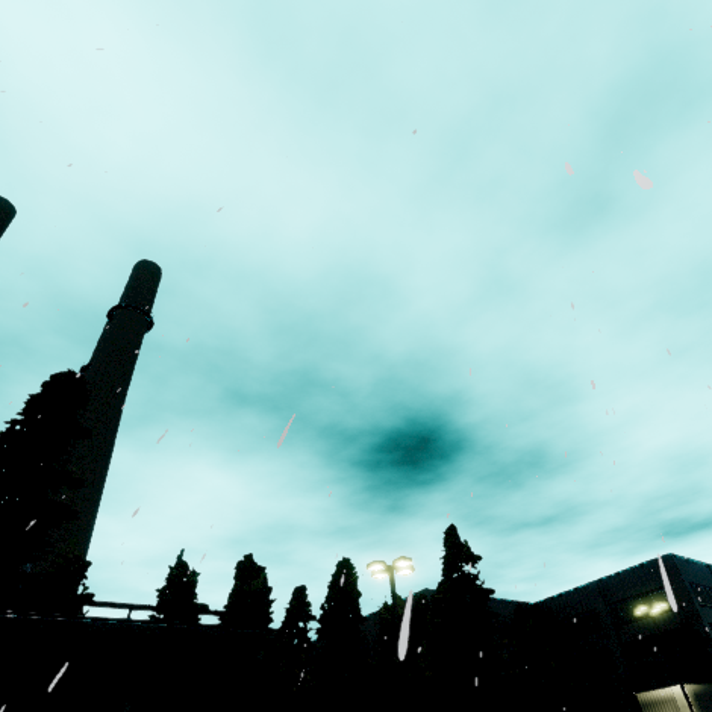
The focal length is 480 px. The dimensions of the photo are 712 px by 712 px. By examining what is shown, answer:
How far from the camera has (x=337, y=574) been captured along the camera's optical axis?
124 feet

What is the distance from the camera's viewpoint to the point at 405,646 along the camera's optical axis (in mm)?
1697

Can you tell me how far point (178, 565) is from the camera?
4268 centimetres

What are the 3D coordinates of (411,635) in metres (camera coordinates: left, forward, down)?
(-4.10, 34.74, 19.90)

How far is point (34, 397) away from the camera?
21.6 meters

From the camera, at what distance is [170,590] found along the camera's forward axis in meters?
40.7

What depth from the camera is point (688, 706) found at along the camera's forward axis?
101 ft

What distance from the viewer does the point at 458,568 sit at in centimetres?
3083

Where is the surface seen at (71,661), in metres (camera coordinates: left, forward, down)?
(4.87, 8.83, 5.27)

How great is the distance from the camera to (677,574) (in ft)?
137

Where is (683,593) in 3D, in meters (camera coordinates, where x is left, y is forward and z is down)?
(-28.86, 40.99, 20.73)

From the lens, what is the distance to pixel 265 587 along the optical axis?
3847 centimetres
